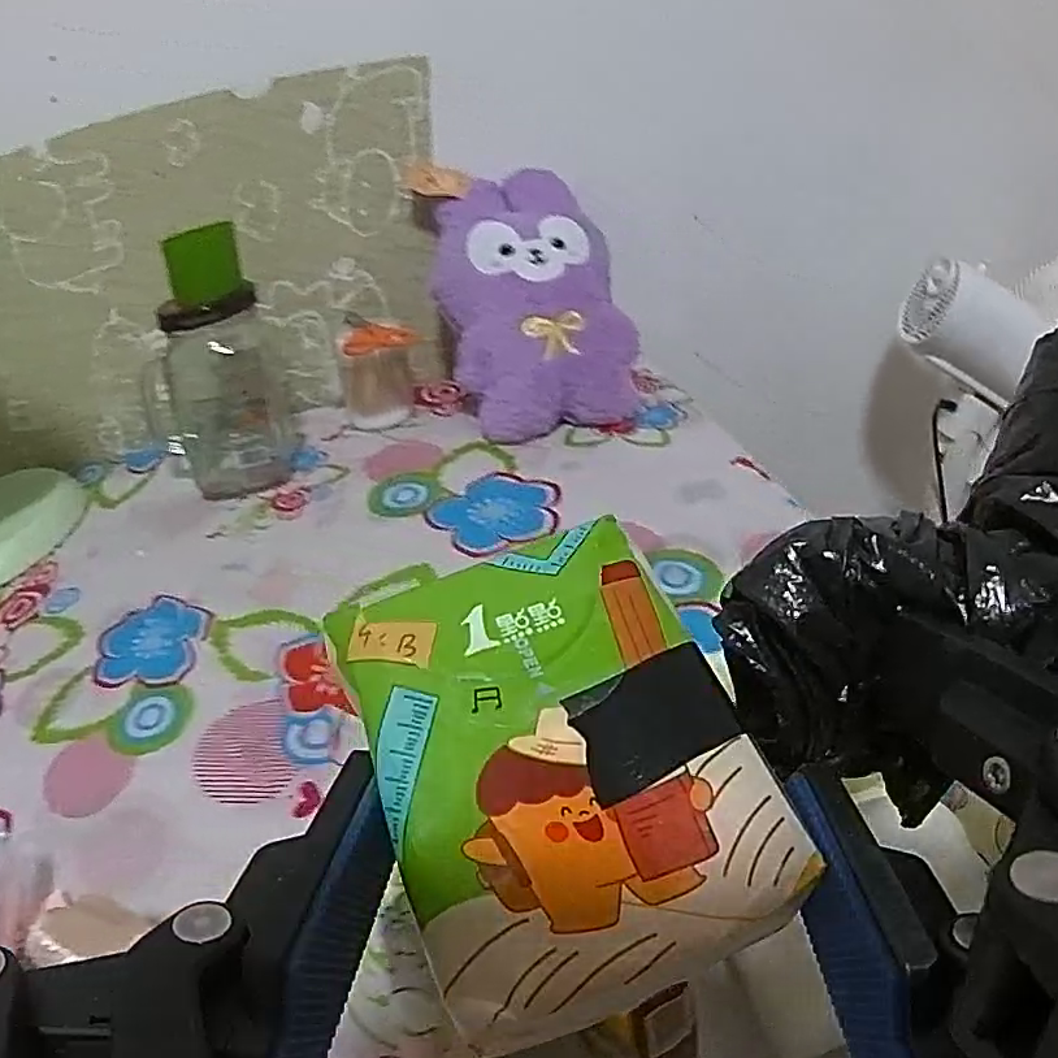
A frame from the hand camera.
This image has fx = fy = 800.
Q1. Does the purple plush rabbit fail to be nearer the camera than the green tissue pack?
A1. yes

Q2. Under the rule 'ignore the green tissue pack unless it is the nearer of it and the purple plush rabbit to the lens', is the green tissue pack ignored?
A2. no

